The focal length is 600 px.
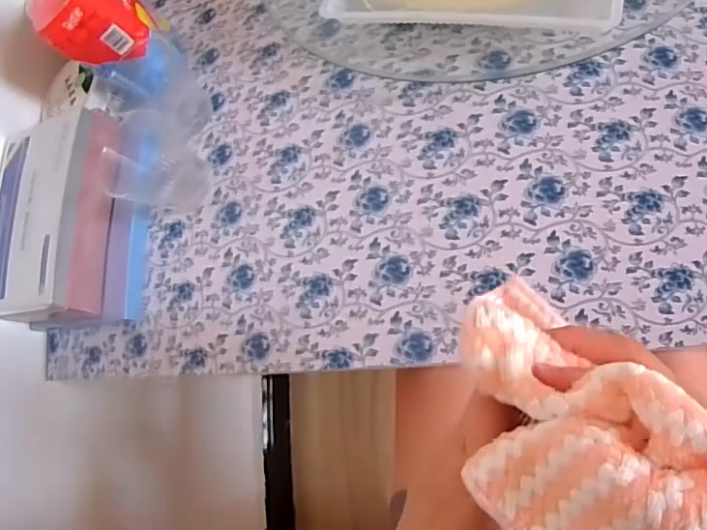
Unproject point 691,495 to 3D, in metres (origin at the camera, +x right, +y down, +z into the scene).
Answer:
(0.110, 0.076, 0.163)

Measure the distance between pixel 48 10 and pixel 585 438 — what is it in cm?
58.7

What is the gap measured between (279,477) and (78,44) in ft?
2.720

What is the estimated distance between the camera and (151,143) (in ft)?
1.807

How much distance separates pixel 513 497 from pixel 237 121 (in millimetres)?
437

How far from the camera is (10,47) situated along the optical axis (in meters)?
0.538

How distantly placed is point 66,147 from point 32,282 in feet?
0.409

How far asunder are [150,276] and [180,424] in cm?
34.8

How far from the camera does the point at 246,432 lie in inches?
38.23

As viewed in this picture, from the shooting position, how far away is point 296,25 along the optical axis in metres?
0.545

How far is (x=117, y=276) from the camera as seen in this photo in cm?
54.0

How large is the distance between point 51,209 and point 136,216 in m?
0.085

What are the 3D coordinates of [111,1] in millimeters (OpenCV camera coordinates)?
(-229, -237, 471)

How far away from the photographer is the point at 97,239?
0.532 meters

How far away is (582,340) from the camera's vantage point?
0.245 m

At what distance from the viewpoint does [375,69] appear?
0.497m

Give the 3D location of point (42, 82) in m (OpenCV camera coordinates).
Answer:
(-0.366, -0.211, 0.595)

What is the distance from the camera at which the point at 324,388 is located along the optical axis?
1082 mm
